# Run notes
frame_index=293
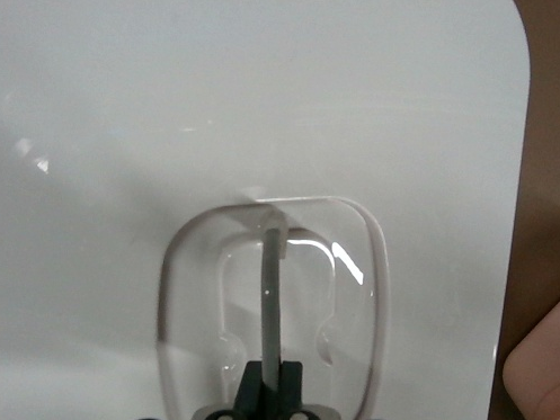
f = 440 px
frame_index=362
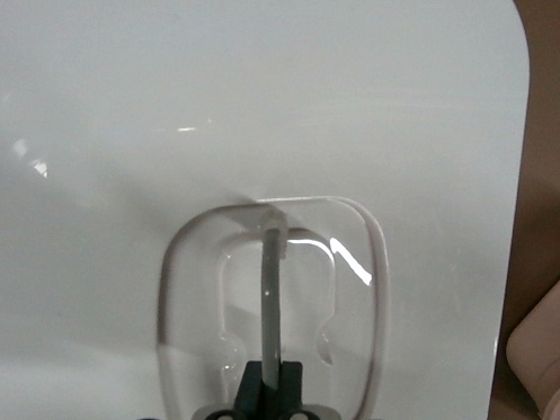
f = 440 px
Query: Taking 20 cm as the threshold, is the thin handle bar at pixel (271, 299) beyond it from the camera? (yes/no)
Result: no
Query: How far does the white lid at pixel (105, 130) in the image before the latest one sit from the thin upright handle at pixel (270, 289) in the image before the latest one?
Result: ~8.0 cm
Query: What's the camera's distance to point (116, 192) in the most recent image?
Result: Point (116, 192) in the most recent image sits about 15.5 cm away.
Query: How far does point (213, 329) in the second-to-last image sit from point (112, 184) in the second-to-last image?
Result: That's roughly 6.8 cm.
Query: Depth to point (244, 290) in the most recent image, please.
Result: Around 17.2 cm.
